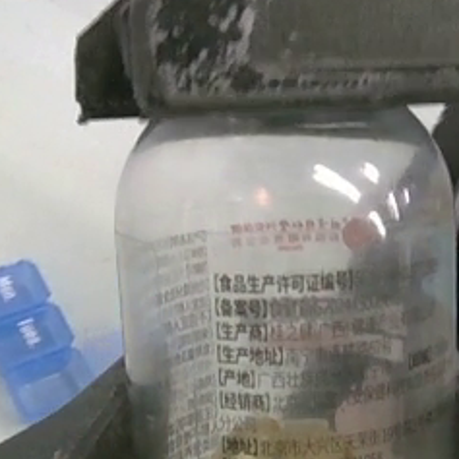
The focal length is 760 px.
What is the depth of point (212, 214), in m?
0.104
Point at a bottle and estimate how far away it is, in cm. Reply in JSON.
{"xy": [285, 241], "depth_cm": 10.1}
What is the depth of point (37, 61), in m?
0.520
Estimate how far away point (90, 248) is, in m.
0.450
